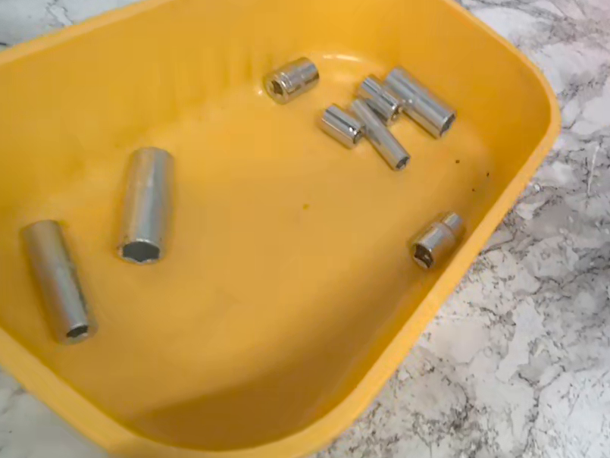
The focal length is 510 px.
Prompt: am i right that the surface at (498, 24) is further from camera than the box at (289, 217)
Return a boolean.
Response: True

